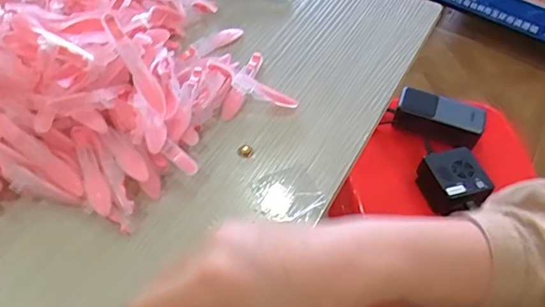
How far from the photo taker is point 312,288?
0.23m

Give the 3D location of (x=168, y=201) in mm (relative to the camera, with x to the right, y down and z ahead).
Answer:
(-73, 34, 334)

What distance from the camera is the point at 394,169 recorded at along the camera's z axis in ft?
2.25

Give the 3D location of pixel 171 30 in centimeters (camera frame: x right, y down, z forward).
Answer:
(-9.0, -11.0, 43.1)

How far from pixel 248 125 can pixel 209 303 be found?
0.19m

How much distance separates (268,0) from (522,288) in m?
0.34

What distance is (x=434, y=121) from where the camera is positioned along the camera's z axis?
69.7 cm

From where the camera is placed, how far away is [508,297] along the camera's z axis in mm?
270

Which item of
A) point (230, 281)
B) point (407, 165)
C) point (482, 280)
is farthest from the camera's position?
point (407, 165)

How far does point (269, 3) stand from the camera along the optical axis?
0.48m

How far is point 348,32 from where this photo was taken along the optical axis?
46.2cm

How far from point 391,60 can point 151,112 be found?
221mm

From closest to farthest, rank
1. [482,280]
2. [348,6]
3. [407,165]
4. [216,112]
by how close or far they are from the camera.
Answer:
[482,280]
[216,112]
[348,6]
[407,165]

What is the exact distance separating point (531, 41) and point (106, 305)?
5.197 ft

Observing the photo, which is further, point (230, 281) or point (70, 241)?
point (70, 241)

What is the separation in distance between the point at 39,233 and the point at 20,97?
3.79 inches

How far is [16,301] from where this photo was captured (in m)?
0.29

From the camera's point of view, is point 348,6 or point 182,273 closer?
point 182,273

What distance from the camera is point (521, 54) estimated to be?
1.53m

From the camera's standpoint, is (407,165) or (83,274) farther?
(407,165)

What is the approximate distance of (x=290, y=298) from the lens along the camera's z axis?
22.2cm

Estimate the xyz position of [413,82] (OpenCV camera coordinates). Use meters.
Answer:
(0.441, -0.222, 1.502)

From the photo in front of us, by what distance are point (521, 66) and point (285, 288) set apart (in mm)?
1567
